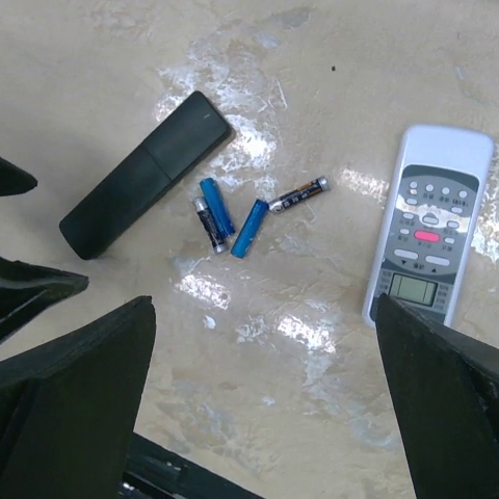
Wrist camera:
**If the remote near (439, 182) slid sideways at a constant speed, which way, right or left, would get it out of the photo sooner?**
right

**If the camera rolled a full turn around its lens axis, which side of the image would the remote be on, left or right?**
right

